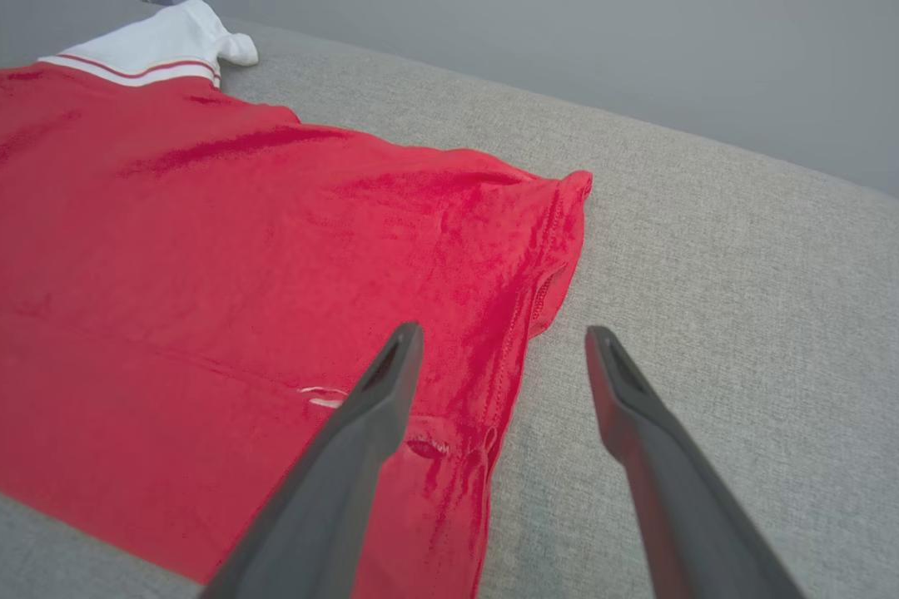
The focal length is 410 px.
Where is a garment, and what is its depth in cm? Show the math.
Pixel: (205, 249)
Opposite edges: (149, 561), (288, 108)
Size in the image = √((288 - 149)² + (561 - 108)²) = 474 px
Actual size ≈ 24.7 cm
Distance from the camera = focal length · actual size / size in the image = 410 · 24.7 / 474 = 21.4 cm
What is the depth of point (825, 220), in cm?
26.9
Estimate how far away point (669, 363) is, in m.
0.204
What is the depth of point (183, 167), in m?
0.242
